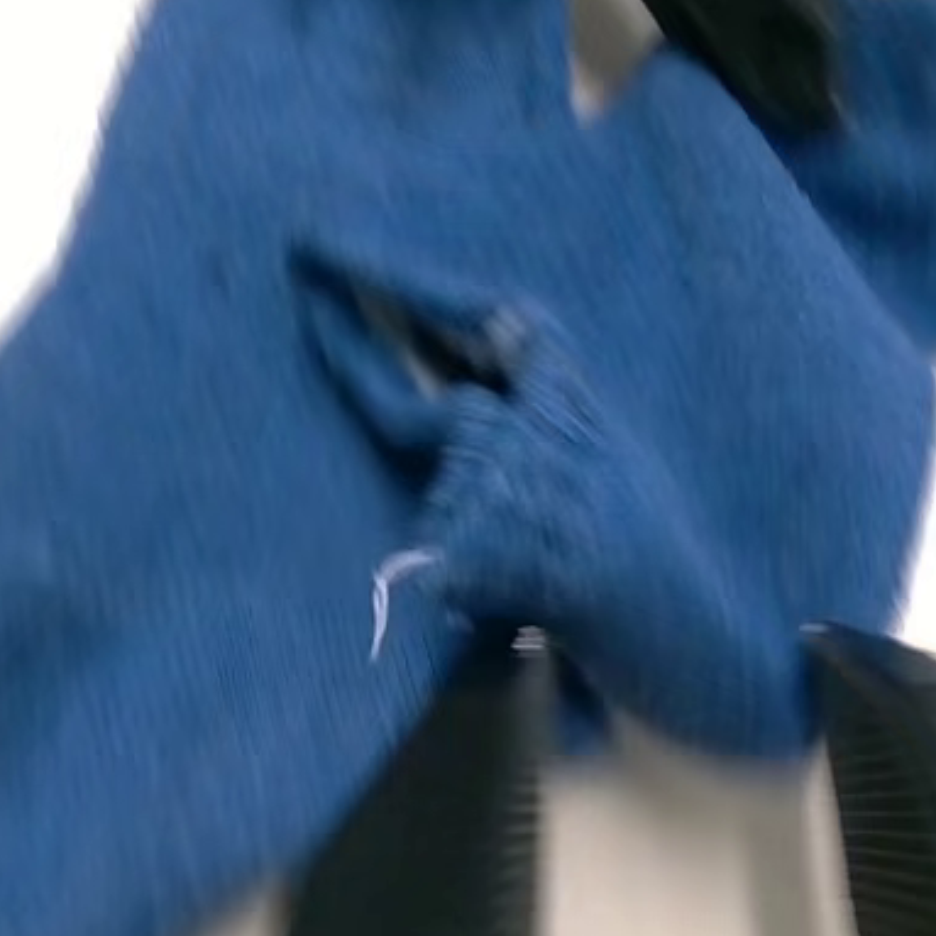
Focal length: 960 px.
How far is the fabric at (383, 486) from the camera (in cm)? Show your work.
Physical size ≈ 10.3 cm
Opposite edges: (43, 295), (812, 728)
Size in pixels = √((812 − 43)² + (728 − 295)²) = 883 px
Distance from the camera = focal length × physical size / size in pixels = 960 × 10.3 / 883 = 11.2 cm
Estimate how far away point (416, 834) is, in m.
0.067
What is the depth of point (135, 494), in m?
0.104
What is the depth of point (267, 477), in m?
0.111
